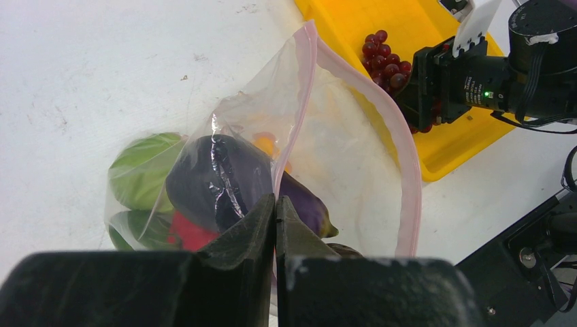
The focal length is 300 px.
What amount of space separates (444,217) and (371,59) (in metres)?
0.266

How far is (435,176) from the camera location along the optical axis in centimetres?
38.8

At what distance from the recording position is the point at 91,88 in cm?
38.6

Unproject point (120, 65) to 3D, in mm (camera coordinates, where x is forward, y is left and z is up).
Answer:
(401, 229, 140)

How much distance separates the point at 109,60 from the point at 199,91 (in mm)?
127

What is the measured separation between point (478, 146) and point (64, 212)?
1.810 ft

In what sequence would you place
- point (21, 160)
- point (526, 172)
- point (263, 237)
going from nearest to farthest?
point (263, 237) < point (21, 160) < point (526, 172)

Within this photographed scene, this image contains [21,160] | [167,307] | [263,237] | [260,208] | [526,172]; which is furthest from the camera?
[526,172]

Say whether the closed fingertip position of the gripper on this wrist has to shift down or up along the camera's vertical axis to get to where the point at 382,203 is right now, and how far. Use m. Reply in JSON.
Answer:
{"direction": "down", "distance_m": 0.036}

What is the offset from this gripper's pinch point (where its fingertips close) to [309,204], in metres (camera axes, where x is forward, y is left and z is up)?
(0.090, -0.023, -0.013)

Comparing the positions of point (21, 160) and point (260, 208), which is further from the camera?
point (21, 160)

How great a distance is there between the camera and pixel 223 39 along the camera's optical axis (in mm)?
440

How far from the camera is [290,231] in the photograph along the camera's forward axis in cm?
9.4

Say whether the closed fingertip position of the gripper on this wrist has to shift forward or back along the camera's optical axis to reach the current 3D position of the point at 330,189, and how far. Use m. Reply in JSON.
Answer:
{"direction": "forward", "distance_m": 0.271}

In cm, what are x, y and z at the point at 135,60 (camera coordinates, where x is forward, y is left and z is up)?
(40.6, 21.0, 14.9)

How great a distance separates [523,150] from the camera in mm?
504

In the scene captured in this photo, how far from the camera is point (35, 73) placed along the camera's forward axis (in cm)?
37.7

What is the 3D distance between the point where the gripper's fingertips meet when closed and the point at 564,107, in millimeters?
292

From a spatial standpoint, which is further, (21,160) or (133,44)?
(133,44)

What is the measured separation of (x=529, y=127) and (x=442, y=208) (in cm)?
16.7

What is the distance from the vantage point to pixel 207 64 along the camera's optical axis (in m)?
0.426

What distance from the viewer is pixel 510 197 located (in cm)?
47.7

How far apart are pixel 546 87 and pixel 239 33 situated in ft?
1.254

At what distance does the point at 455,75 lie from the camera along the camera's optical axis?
336 mm

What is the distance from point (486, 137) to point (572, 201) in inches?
8.62

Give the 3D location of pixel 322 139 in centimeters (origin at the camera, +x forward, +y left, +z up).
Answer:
(43.5, -5.2, 4.1)

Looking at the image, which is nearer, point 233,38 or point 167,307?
point 167,307
